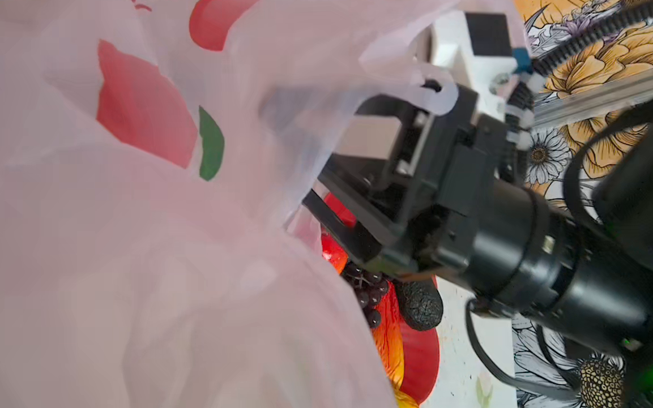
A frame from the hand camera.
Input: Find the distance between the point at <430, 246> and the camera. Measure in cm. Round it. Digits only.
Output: 16
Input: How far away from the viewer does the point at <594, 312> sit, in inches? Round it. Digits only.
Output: 7
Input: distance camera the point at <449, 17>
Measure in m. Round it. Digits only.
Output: 0.20
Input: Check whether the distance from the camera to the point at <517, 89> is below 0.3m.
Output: yes
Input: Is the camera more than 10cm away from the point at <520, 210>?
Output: yes
